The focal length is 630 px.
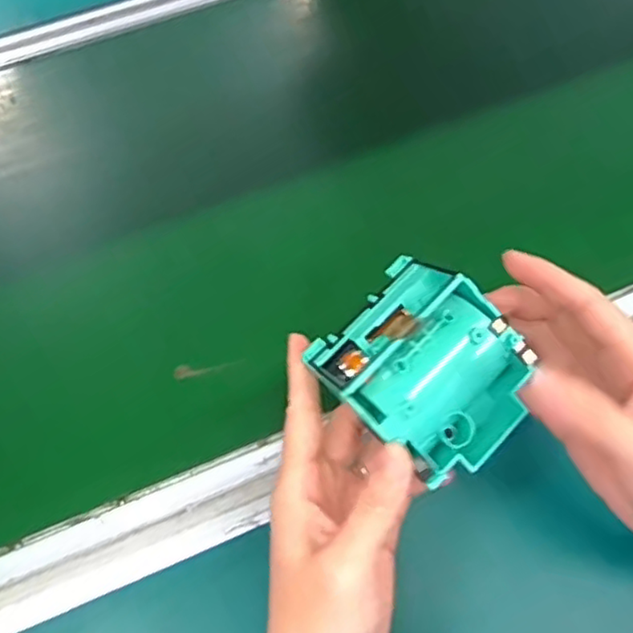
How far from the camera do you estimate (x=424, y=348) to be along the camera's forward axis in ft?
0.901

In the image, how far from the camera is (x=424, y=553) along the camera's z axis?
371 millimetres

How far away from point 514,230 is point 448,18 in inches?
11.09

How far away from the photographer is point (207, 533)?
0.339 meters

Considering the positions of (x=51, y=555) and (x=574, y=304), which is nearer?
(x=574, y=304)

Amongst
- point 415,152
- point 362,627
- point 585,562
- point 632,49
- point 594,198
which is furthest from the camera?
point 415,152

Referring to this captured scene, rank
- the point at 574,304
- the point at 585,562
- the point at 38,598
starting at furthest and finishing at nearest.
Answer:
the point at 585,562, the point at 38,598, the point at 574,304

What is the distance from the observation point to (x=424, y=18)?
29.57 inches

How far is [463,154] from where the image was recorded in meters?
0.814

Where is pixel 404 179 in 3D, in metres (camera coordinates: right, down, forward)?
(0.122, -0.193, 0.861)

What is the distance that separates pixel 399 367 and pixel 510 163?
1.961 ft

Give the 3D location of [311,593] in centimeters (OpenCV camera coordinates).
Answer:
(-0.2, 10.4, 25.8)

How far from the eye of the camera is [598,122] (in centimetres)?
70.0

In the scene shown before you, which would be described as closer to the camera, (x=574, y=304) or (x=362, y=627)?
(x=362, y=627)

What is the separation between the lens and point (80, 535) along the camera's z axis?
1.121 feet

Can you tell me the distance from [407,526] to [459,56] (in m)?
0.596

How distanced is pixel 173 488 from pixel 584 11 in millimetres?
624

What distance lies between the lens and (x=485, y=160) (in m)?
0.803

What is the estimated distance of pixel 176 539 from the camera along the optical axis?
336mm

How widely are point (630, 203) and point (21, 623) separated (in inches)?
27.49

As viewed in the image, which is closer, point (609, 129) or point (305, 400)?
point (305, 400)

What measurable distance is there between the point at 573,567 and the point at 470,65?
0.593 meters

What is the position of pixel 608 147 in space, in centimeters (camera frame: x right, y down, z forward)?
(32.9, -19.3, 70.6)
